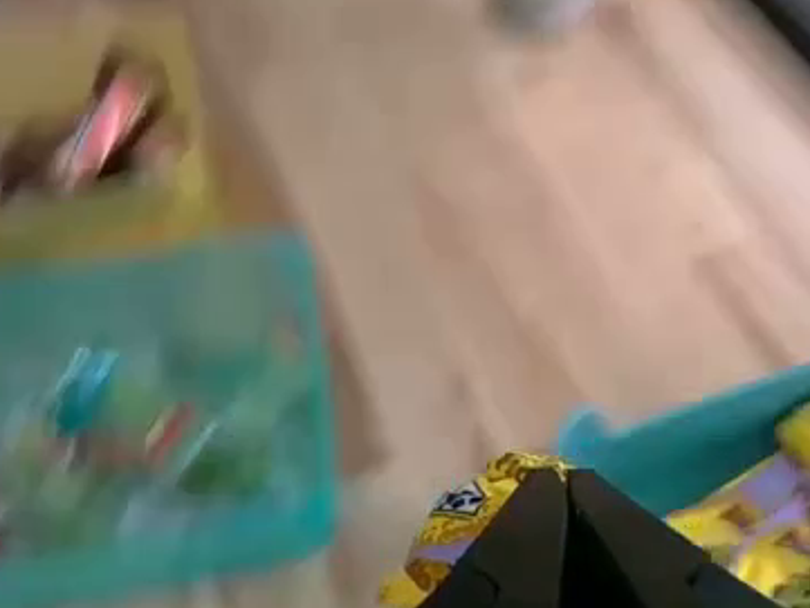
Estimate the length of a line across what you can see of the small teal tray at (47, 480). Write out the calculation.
Actual size ≈ 13.2 cm
Edge pixels: (19, 271), (64, 602)
Size in pixels = √((64 - 19)² + (602 - 271)²) = 334 px
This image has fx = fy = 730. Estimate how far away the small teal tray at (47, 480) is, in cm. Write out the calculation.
Distance from the camera = focal length · actual size / size in pixels = 730 · 13.2 / 334 = 28.9 cm
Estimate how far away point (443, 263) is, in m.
0.38
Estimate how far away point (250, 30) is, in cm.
46.3
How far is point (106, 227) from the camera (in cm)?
32.3
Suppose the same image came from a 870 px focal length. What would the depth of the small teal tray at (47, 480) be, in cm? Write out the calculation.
Distance from the camera = focal length · actual size / size in pixels = 870 · 13.2 / 334 = 34.4 cm
